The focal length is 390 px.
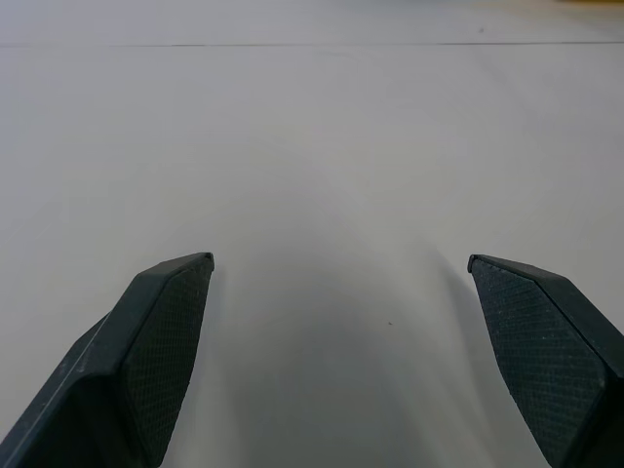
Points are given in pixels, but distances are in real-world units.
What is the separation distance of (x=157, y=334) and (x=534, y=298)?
70mm

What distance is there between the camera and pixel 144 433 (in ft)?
0.202

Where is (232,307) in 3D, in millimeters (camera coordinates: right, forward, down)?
(-22, 107, 20)

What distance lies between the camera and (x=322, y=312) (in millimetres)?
111

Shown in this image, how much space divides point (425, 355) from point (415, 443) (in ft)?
0.075

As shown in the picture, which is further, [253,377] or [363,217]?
[363,217]

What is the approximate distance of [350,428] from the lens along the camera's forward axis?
9.2cm

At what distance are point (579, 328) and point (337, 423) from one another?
57 millimetres

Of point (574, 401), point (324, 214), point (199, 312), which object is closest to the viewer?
point (574, 401)

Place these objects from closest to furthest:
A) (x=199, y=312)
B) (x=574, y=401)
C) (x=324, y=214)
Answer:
(x=574, y=401), (x=199, y=312), (x=324, y=214)

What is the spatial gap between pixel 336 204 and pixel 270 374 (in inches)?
2.52

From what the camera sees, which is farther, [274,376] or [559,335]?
[274,376]

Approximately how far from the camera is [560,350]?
0.213ft

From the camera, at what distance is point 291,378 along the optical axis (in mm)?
97

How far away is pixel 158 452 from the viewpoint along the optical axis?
66 mm

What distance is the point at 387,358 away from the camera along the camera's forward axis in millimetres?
104

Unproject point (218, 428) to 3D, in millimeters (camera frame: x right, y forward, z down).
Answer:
(-21, 87, 44)

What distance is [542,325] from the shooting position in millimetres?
70

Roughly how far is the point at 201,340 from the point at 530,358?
0.081 metres

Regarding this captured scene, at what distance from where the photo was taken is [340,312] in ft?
0.365

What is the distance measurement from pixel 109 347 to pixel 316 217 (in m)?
0.084

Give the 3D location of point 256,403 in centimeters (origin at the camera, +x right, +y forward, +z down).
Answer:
(-1.3, 9.2, 4.0)

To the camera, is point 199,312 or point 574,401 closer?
point 574,401
